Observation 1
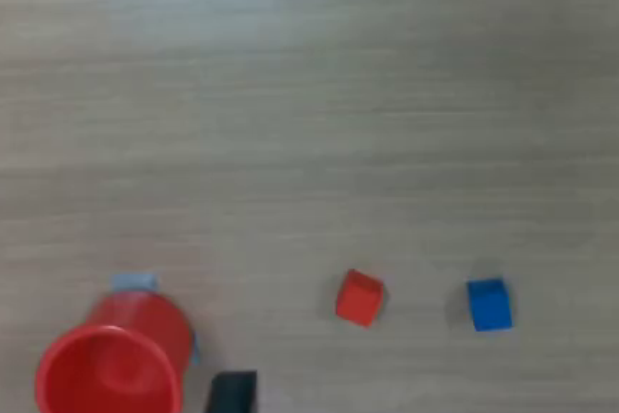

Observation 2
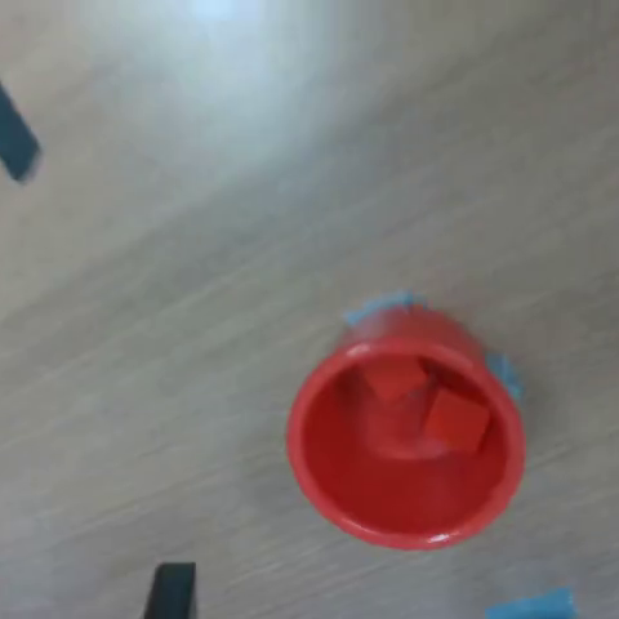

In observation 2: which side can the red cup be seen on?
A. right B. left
A
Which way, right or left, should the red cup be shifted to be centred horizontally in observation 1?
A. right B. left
A
